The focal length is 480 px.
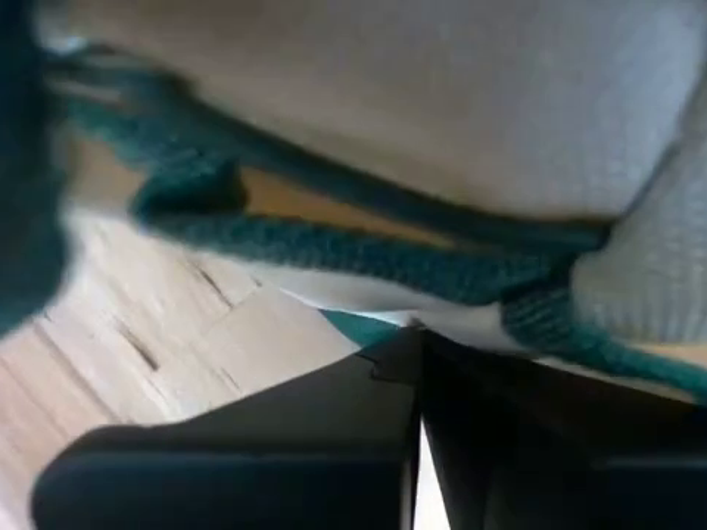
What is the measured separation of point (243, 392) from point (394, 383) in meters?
0.088

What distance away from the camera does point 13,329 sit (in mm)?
136

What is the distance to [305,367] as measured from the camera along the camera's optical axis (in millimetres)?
142

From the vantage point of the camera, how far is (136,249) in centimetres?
14.2

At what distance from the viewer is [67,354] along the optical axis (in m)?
0.136

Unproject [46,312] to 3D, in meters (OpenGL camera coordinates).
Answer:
(-0.086, -0.013, -0.137)

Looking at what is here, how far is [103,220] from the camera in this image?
5.57 inches

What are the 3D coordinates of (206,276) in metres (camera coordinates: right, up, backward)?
(-0.043, -0.003, -0.143)

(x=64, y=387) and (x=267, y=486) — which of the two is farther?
(x=64, y=387)

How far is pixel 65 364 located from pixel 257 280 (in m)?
0.057

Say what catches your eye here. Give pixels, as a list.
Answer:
- green handle cord (345,252)

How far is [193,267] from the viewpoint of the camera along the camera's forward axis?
0.470ft

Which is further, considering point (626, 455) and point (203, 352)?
point (203, 352)

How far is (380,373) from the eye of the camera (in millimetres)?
68

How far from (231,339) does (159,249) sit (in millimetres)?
34

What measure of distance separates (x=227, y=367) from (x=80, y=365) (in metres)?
0.040

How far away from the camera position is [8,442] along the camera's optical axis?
0.429 ft

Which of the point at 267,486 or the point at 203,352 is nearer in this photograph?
the point at 267,486
